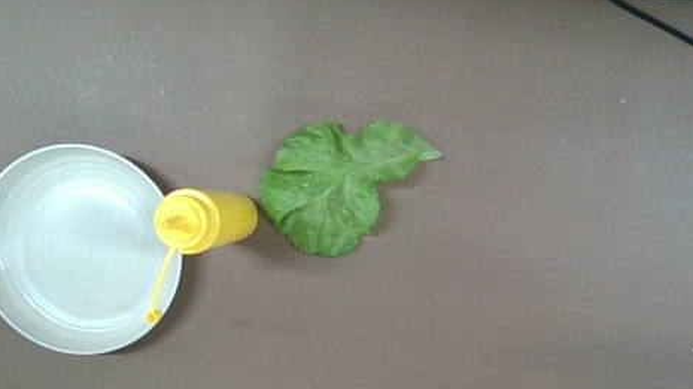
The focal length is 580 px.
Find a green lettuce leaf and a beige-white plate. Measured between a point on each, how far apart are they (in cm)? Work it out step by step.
Green lettuce leaf: at (336, 184), depth ≈ 53.6 cm
Beige-white plate: at (64, 248), depth ≈ 55.8 cm
Gap in the image plane ≈ 27.3 cm
Depth gap = 55.8 - 53.6 = 2.2 cm
Total distance = √(gap in the image plane² + depth gap²) = √(27.3² + 2.2²) = 27.4 cm
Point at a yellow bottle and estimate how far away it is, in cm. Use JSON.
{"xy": [198, 219], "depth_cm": 40.7}
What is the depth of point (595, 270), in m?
0.554
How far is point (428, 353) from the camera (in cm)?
56.6
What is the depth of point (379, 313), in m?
0.564
